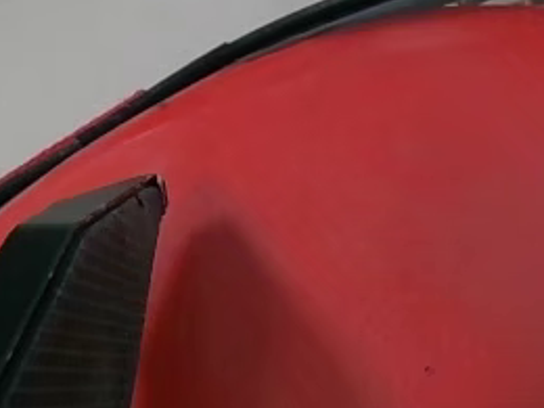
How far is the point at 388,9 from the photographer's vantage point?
0.136m

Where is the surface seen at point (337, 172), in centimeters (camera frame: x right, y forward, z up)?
(0.9, 11.1, 0.4)

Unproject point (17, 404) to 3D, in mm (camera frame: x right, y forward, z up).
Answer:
(-19, 66, -15)

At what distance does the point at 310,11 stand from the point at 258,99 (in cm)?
2.3

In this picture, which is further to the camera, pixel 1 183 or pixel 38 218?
pixel 1 183

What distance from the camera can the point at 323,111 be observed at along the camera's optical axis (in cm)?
11.6

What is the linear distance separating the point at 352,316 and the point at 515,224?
24mm

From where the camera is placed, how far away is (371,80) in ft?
0.385

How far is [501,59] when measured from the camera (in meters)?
0.115

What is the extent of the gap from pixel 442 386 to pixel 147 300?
0.116 feet

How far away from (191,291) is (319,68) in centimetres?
3.8

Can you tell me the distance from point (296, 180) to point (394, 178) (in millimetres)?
13

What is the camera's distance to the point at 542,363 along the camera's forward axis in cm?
9.4

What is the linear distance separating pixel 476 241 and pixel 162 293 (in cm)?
4.0

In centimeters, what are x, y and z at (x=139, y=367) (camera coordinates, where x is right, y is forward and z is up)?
(-1.6, 10.2, -1.9)

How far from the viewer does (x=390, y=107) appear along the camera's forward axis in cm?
11.4

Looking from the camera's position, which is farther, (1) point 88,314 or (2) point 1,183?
(2) point 1,183

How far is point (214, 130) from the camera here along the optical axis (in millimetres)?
118

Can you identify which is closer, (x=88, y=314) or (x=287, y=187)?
(x=88, y=314)

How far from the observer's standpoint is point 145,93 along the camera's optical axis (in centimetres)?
12.9

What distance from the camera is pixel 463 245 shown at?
4.03 inches
